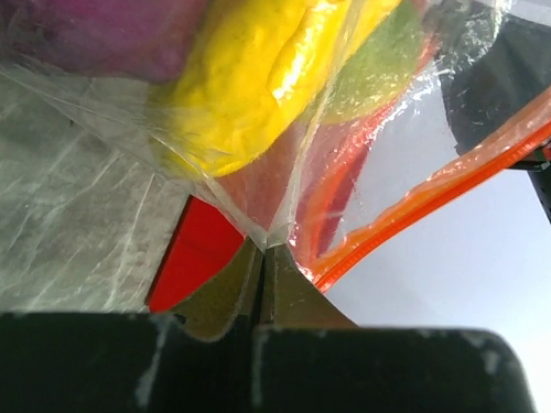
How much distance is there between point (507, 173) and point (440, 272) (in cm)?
21.4

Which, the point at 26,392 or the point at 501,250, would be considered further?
the point at 501,250

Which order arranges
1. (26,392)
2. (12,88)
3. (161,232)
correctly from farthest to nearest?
1. (161,232)
2. (12,88)
3. (26,392)

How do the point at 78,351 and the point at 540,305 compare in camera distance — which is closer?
the point at 78,351

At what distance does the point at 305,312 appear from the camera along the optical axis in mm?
82

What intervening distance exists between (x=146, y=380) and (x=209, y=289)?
6.1 centimetres

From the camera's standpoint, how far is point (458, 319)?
0.736 metres

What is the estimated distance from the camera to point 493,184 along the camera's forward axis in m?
0.755

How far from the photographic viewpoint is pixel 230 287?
3.74 inches

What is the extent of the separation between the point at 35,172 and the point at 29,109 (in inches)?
1.14

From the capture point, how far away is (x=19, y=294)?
0.208m

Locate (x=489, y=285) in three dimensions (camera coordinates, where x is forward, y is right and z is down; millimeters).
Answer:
(732, 368, 136)

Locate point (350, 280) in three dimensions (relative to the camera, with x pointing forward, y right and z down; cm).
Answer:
(79.2, 13.8, 13.5)

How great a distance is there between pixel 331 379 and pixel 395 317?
783mm

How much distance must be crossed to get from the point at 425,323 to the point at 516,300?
0.506ft

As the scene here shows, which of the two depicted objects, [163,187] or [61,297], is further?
[163,187]

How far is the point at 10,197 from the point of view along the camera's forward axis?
18.1 centimetres

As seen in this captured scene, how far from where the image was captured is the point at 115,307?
0.292 m

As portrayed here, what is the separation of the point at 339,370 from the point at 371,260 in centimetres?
78.0

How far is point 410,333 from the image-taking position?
0.108 feet

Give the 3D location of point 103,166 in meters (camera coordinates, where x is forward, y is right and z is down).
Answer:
(0.225, -0.090, -0.021)

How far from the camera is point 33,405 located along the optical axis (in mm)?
30

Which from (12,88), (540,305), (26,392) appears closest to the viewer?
(26,392)
